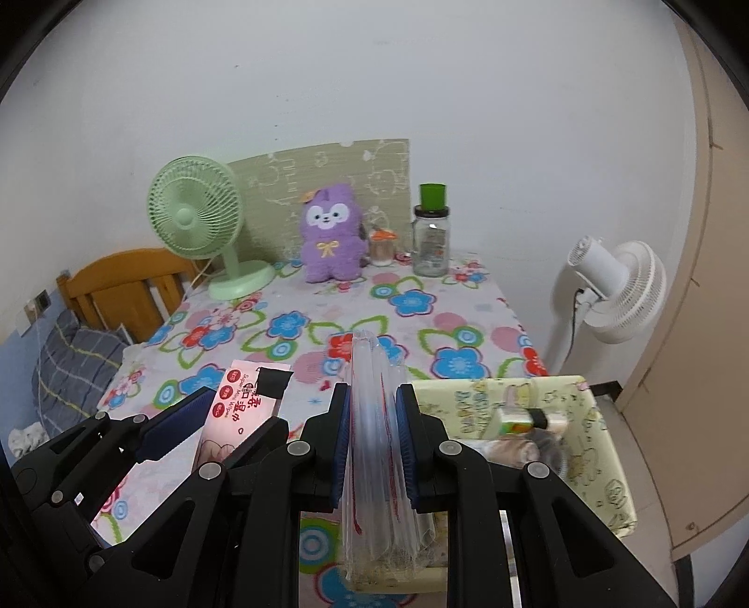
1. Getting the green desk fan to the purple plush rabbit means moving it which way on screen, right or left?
right
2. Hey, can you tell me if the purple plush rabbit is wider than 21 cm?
nope
